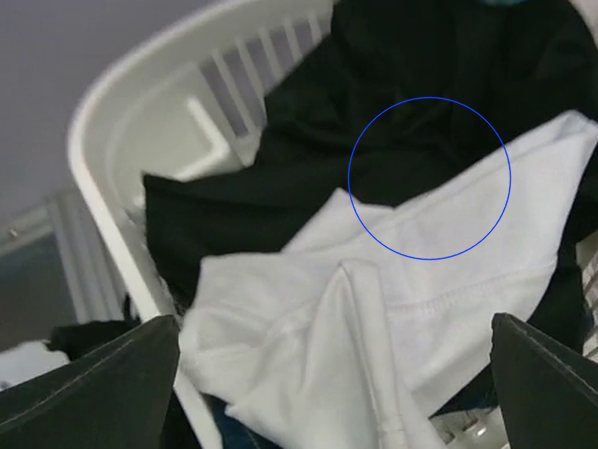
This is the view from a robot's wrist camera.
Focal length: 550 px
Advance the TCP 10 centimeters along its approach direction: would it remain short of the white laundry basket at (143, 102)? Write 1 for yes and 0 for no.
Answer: 1
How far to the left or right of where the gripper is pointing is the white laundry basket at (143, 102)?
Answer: Left: 16.3 centimeters.
